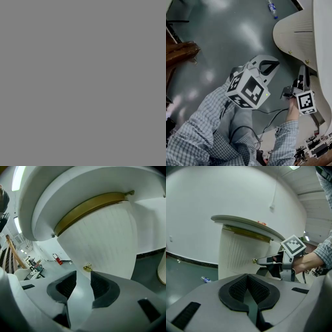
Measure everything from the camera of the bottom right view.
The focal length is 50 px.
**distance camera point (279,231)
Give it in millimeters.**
908 mm

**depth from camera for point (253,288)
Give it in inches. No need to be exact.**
3 in

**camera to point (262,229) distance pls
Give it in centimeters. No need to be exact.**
16 cm

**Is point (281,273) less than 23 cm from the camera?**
yes

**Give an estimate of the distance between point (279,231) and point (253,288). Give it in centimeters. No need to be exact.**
112 cm

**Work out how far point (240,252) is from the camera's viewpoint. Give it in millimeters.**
256 mm

